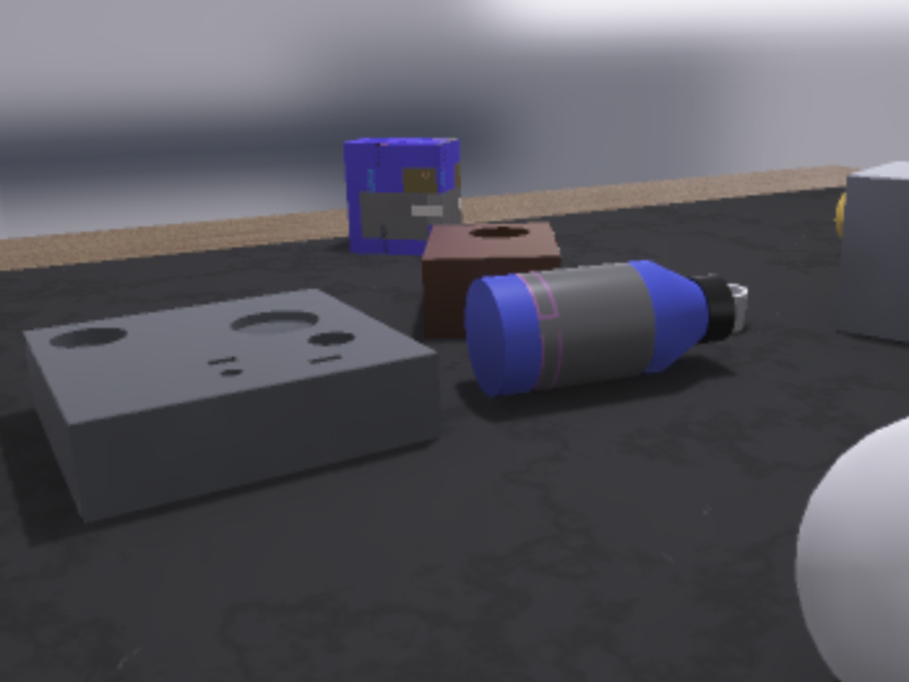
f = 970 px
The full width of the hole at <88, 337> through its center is 3 cm.
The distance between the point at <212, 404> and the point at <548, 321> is 13 cm.
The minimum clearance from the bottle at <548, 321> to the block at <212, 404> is 3 cm.
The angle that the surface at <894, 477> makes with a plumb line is 51°.
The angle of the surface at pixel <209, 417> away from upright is 0°.
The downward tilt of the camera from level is 17°.
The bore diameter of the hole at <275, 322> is 4 cm.
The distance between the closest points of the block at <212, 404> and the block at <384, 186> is 23 cm.
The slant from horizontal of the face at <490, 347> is 90°.
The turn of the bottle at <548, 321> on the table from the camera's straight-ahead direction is 73°.
